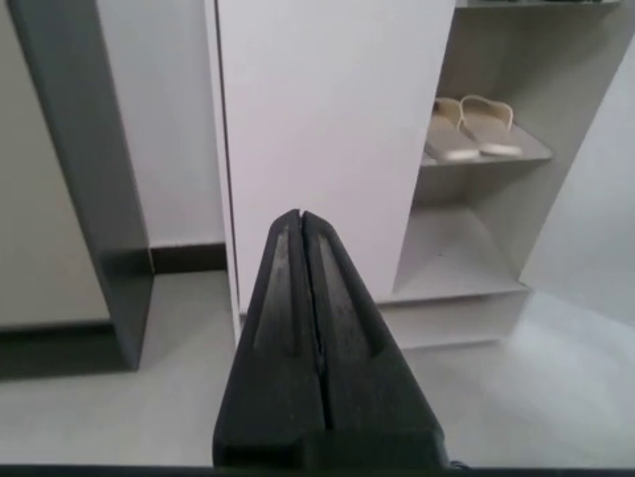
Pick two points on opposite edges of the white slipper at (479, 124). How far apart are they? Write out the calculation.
Actual size ≈ 6.8 cm
Edge pixels: (459, 123), (510, 127)
Apparent size = √((510 − 459)² + (127 − 123)²) = 51 px
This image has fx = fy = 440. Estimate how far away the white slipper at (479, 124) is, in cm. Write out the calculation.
Depth = focal length × actual size / apparent size = 440 × 6.8 / 51 = 58.7 cm
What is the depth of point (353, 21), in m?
0.384
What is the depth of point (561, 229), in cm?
54.6
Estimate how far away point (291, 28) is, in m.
0.381
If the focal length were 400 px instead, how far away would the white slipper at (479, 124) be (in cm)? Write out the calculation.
Depth = focal length × actual size / apparent size = 400 × 6.8 / 51 = 53.3 cm
